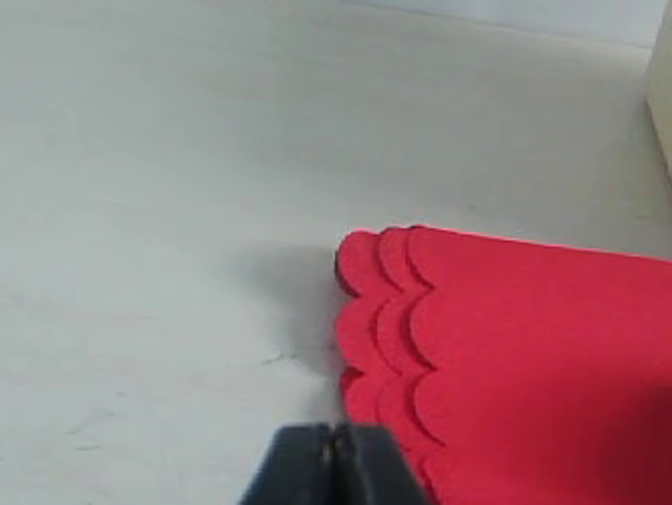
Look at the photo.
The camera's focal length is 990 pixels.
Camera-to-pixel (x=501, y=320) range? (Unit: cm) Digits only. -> 39.8
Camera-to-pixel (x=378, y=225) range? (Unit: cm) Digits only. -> 45.7
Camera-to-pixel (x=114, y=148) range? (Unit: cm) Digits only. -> 47.9
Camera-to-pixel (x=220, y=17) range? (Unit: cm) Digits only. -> 61.3
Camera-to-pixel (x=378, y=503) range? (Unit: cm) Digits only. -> 9.5
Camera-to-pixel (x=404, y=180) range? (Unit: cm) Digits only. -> 49.2
